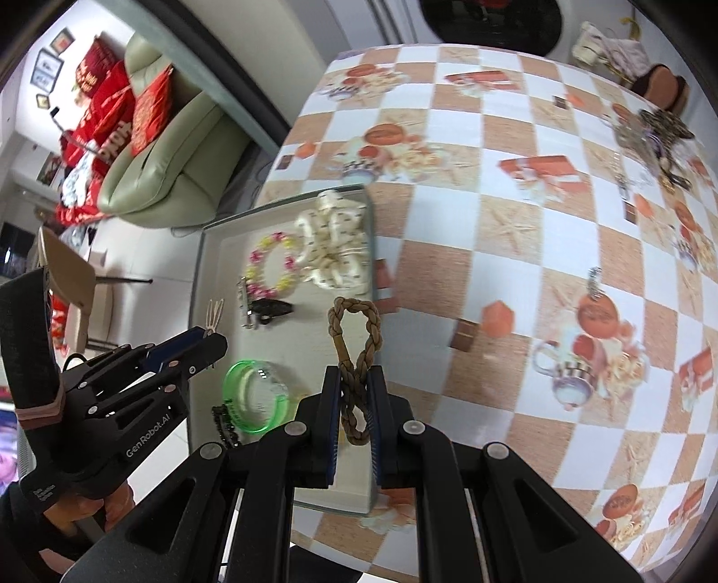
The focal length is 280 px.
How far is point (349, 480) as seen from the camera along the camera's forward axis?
0.219 meters

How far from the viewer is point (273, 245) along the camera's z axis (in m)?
0.296

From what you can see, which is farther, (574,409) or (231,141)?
(231,141)

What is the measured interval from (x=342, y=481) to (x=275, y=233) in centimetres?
26.4

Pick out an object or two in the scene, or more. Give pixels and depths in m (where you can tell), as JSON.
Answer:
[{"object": "green bangle", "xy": [253, 397]}, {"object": "silver pendant", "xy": [593, 280]}, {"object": "checkered orange-and-white cloth", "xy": [516, 224], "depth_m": 0.218}, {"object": "brown braided cord bracelet", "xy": [356, 332]}]

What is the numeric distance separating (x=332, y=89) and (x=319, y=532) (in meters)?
0.589

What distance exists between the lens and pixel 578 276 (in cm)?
18.8

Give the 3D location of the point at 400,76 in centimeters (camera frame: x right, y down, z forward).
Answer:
(7.2, -34.2, 29.9)

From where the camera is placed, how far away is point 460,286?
22.6 centimetres

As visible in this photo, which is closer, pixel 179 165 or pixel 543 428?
pixel 543 428

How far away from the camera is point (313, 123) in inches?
12.97

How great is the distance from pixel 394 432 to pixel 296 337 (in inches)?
7.87

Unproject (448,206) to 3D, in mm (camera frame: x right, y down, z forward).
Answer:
(93, -96, 244)

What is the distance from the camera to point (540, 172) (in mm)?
215

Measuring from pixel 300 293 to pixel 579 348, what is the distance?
27.0 centimetres

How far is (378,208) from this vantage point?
0.880ft

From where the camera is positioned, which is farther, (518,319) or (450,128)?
(450,128)

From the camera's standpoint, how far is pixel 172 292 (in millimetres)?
1211
